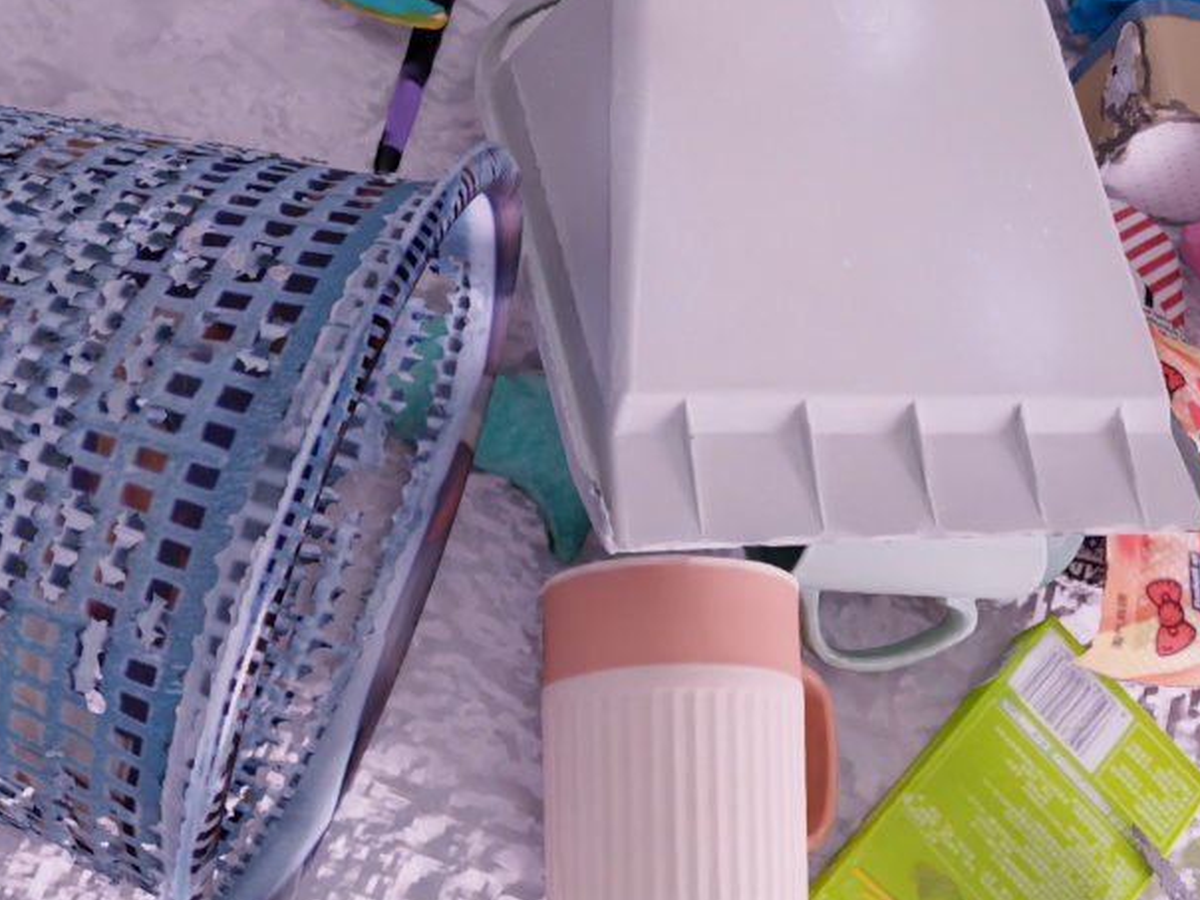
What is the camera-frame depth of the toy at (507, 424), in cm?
62.2
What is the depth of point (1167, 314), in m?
0.681
